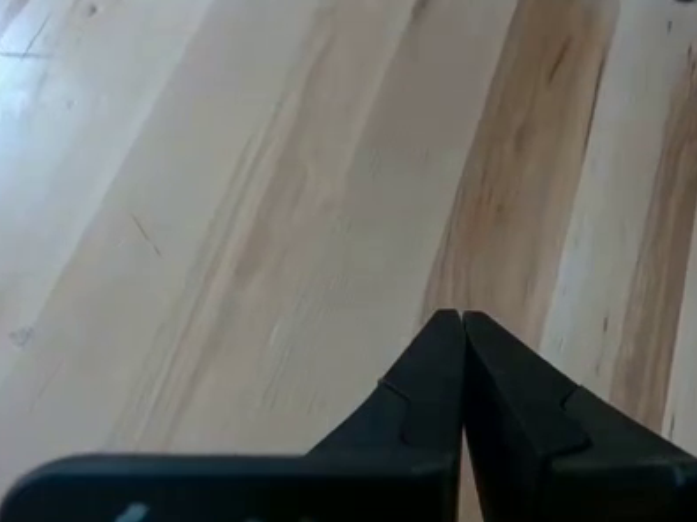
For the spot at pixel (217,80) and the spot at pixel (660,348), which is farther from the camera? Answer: spot at pixel (217,80)
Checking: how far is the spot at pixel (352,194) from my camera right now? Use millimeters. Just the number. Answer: 224
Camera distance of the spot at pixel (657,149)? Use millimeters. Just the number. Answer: 209
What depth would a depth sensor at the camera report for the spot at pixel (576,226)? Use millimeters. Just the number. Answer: 204
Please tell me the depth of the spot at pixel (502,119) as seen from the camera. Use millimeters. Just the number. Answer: 225
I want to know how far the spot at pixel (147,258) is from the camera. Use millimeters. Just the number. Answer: 228
